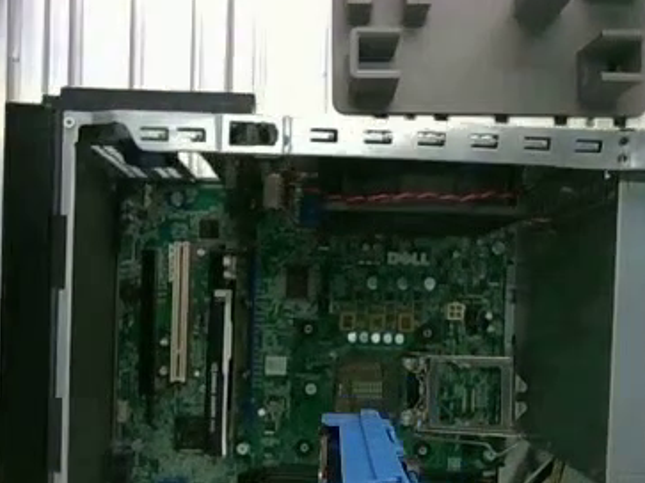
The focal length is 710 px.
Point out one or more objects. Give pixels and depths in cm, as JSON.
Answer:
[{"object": "grey power supply", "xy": [574, 348], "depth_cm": 34.7}]

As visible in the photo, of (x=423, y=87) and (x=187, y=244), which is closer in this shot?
(x=187, y=244)

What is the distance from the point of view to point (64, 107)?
11.91 inches

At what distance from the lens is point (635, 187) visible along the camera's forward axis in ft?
1.016

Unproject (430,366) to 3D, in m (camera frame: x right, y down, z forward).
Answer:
(0.068, 0.078, 0.434)

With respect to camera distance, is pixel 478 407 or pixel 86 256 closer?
pixel 86 256

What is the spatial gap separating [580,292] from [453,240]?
115 mm

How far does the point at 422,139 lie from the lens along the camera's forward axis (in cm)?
29.5

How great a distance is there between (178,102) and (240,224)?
0.433 feet

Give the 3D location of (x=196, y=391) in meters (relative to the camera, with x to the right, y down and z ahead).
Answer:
(-0.079, 0.094, 0.436)

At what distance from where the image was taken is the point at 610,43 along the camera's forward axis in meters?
0.440

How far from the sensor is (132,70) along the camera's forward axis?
47.5cm

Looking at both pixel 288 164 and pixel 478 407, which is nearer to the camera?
pixel 288 164

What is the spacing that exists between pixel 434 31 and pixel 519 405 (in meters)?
0.245

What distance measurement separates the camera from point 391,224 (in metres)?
0.372

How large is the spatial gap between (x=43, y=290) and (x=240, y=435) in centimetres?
19.0

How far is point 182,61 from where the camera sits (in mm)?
476

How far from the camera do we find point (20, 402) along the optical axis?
28.0cm
